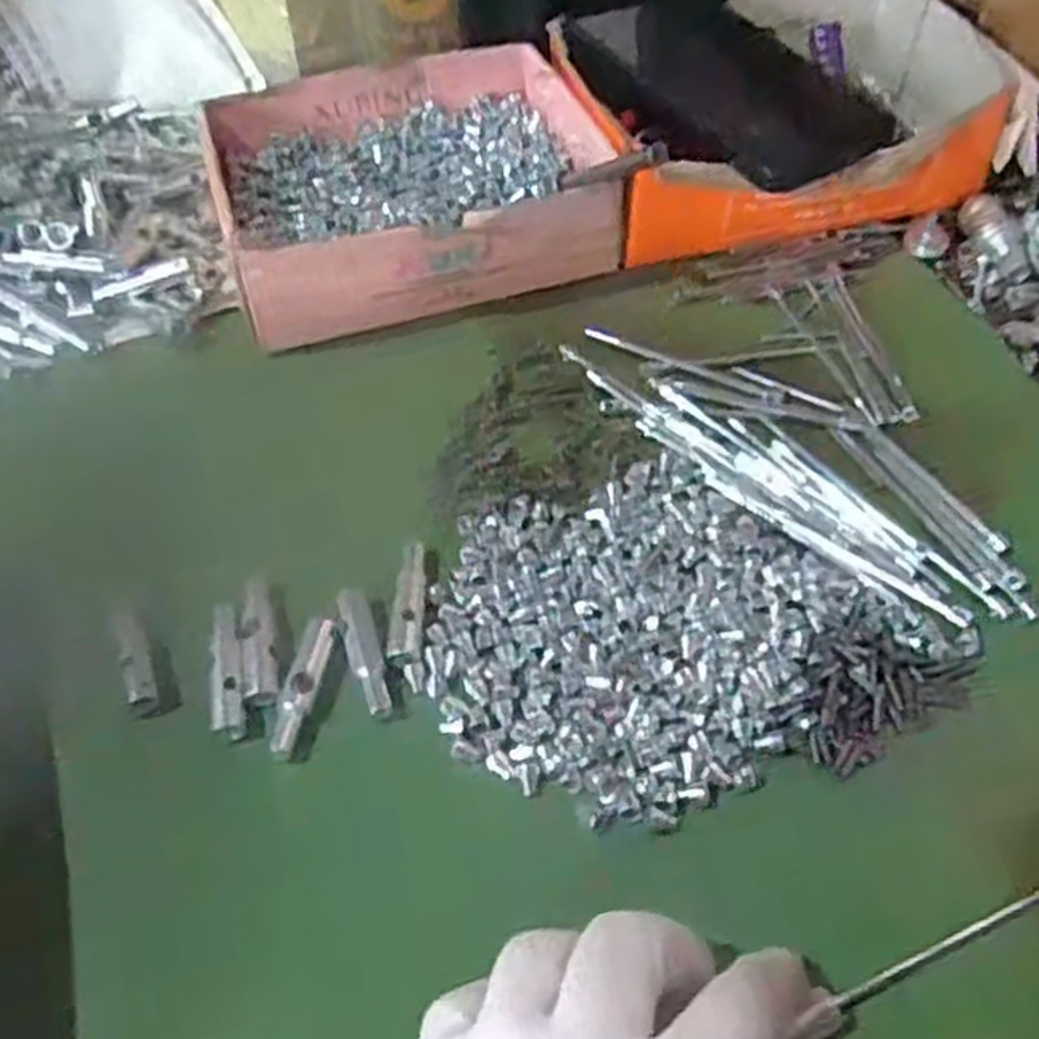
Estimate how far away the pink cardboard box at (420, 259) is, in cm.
47.9
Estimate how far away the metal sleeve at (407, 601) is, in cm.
36.1
